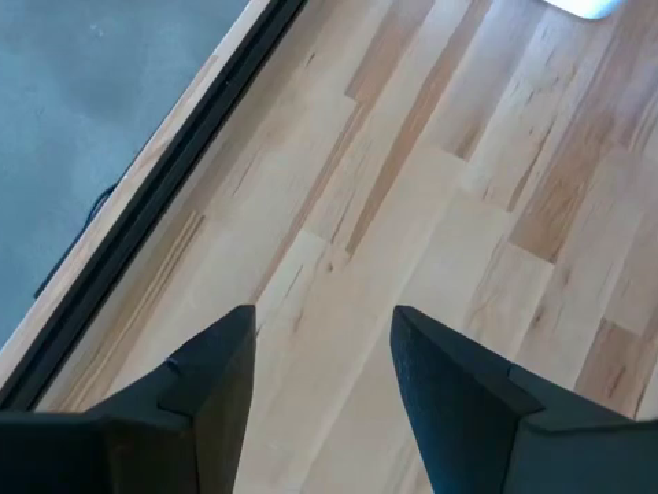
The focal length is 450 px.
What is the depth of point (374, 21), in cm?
38.1
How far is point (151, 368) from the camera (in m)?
0.314
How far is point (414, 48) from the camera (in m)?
0.374
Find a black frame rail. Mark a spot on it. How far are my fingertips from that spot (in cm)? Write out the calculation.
Where the fingertips would meet: pixel (332, 328), depth ≈ 11.0 cm
Black frame rail: pixel (39, 365), depth ≈ 30.2 cm
Forward = object depth - fingertip depth = 30.2 - 11.0 = 19.2 cm
Right of the fingertips ≈ -18.3 cm
Down from the fingertips ≈ 6.0 cm
Distance = sqrt(forward^2 + right^2 + down^2) = sqrt(19.2^2 + (-18.3)^2 + 6.0^2) = 27.2 cm
